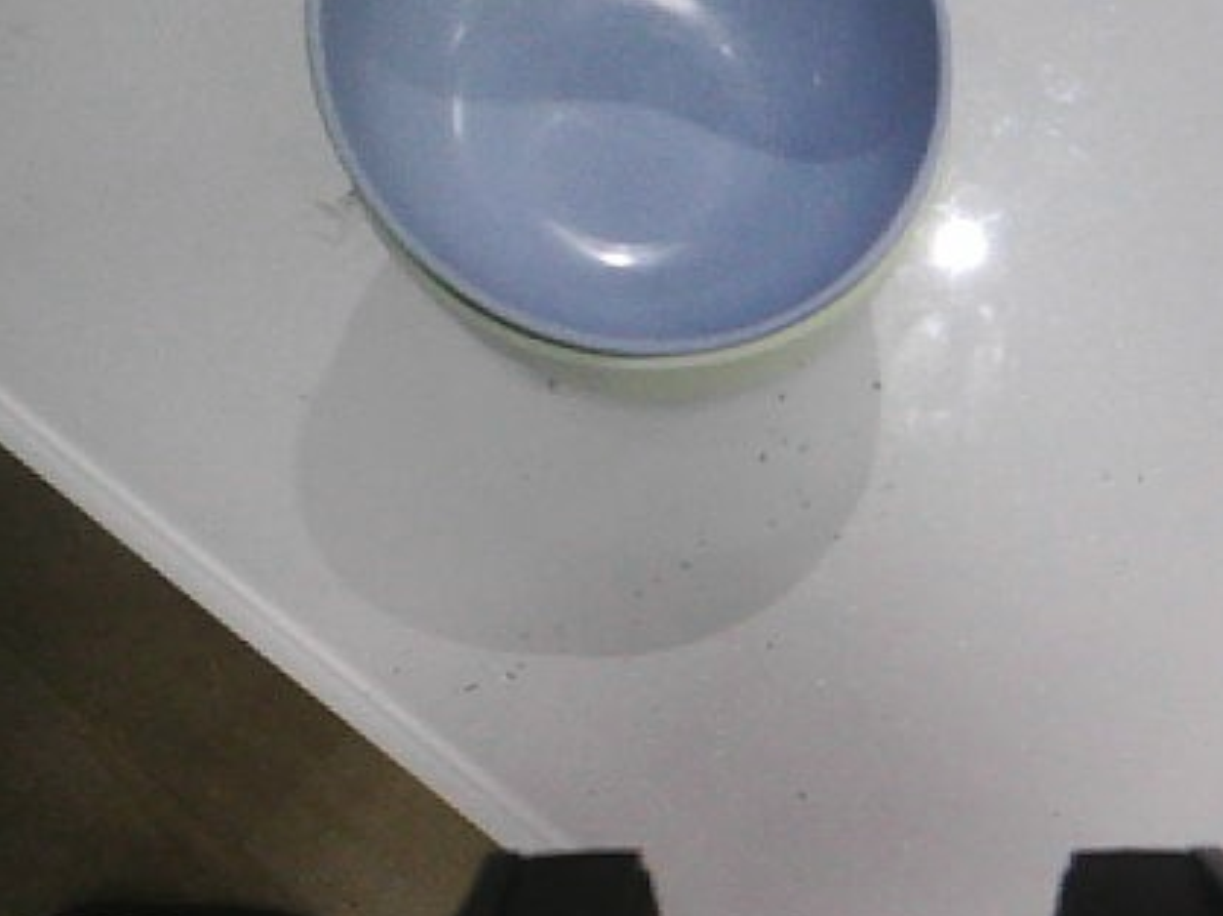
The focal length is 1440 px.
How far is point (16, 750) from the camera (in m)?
1.037
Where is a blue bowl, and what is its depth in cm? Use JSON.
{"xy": [642, 124], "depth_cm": 36.7}
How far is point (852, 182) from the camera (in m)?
0.346
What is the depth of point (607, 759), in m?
0.332
